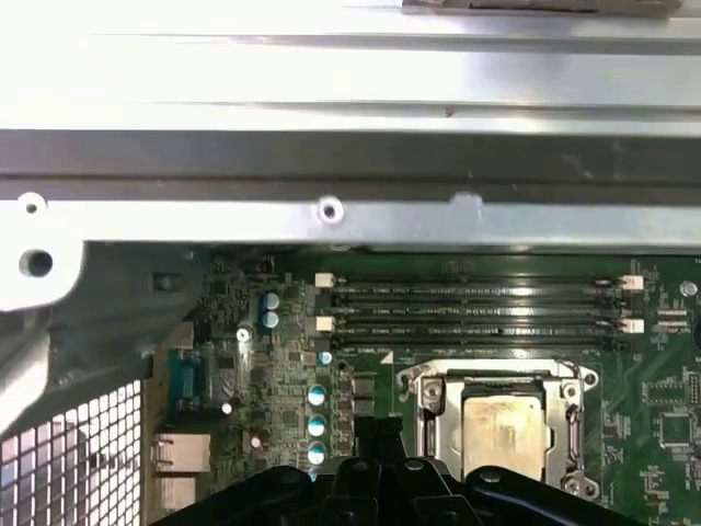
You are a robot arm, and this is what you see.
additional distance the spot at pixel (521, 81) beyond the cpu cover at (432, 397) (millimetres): 38
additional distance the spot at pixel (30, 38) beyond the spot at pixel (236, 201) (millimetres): 173
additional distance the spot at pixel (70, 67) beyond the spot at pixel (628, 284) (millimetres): 41
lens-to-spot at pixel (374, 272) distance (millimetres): 219
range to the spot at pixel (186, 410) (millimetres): 212
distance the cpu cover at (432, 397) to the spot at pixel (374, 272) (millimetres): 67
